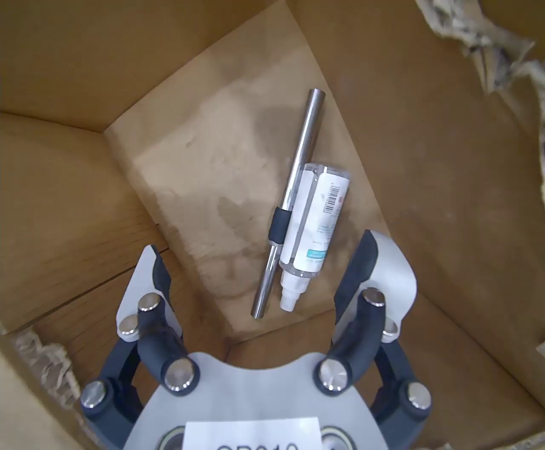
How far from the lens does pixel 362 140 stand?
16.3 cm

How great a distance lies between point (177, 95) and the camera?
19.6 cm

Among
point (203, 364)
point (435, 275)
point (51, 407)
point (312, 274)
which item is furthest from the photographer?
point (312, 274)

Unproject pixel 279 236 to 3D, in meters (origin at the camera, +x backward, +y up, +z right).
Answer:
(-0.200, -0.010, 0.012)

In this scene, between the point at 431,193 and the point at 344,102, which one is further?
the point at 344,102

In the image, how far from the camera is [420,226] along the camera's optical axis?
0.435 ft

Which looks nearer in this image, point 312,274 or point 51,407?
point 51,407

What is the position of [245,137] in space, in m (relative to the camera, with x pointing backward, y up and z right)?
(-0.198, 0.086, -0.021)

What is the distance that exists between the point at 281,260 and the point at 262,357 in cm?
10.5

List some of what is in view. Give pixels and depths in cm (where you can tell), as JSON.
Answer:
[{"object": "small clear spray bottle", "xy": [316, 221]}, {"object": "metal rod", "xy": [297, 170], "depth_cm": 18.6}]

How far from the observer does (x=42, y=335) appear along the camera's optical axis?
109mm

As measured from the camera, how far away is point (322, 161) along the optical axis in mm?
193

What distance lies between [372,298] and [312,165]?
0.404 ft

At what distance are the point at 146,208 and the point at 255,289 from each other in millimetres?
153

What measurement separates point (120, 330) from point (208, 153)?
171 millimetres

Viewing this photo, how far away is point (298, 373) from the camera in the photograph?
0.058 metres

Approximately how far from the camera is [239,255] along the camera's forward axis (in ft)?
0.752

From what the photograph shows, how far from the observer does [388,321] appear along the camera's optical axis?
3.00 inches
